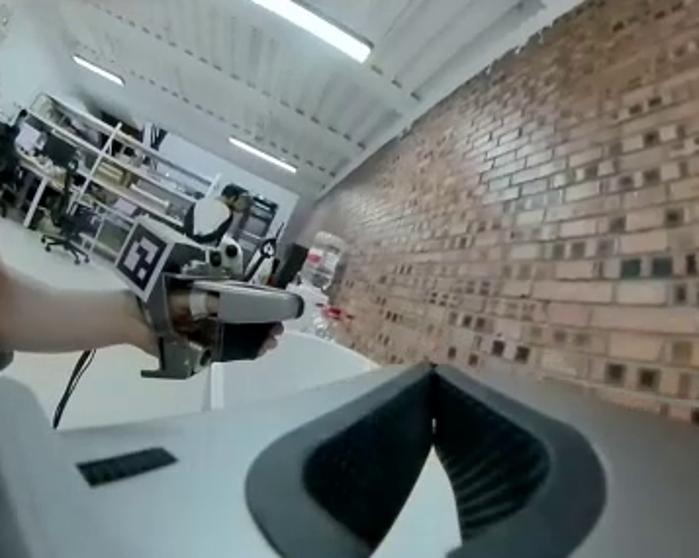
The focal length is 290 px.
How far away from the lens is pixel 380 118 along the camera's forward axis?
2.948 m

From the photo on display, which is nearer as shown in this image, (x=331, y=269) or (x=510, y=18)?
(x=510, y=18)

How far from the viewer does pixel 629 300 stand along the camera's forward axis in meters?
0.455

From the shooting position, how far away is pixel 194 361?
1.028ft

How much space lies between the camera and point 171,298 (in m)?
0.285

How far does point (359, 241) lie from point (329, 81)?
5.762ft

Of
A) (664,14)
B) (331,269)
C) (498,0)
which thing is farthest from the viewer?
(331,269)

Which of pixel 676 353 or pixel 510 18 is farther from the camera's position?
pixel 510 18

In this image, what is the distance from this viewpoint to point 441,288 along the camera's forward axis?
1137 mm

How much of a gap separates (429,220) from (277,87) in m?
2.882

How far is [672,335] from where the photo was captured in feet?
1.166

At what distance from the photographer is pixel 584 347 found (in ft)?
1.761

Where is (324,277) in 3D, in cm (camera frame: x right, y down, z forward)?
(-19.3, -1.3, 229.1)

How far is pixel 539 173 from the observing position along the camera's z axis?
0.789 m

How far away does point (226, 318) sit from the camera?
28.9 cm

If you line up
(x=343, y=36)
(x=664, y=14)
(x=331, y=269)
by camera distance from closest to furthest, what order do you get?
(x=664, y=14), (x=343, y=36), (x=331, y=269)

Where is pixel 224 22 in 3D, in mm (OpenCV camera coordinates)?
(-1413, -2406, 2271)

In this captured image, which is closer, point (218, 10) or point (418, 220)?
point (418, 220)

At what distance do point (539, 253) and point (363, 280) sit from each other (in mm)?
1335

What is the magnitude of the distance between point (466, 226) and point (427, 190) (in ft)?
1.680

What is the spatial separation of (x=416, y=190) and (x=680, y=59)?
1.431m

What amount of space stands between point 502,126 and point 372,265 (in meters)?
1.153

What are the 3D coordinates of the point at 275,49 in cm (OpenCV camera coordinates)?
(-86.9, -220.2, 245.5)
